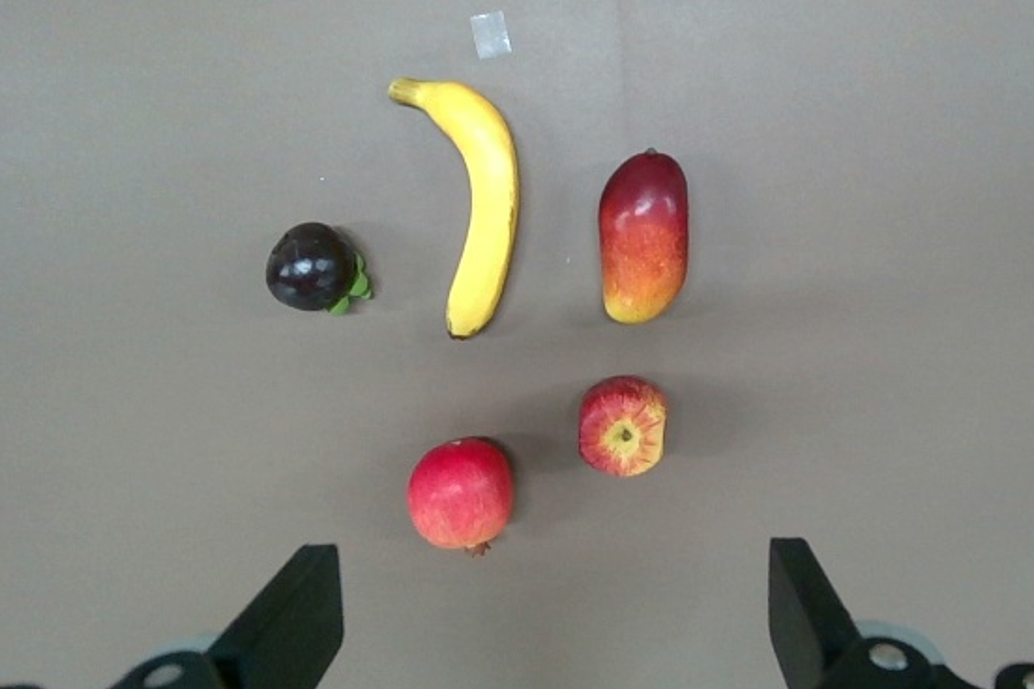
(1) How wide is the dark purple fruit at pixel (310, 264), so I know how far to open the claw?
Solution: 5.6 centimetres
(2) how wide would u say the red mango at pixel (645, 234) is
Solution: 6.0 centimetres
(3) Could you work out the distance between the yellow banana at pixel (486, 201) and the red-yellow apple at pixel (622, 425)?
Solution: 18.3 centimetres
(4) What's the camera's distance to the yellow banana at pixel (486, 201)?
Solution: 50.4 centimetres
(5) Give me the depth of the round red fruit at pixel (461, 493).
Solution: 51.2 centimetres
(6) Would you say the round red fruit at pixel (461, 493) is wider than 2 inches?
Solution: yes
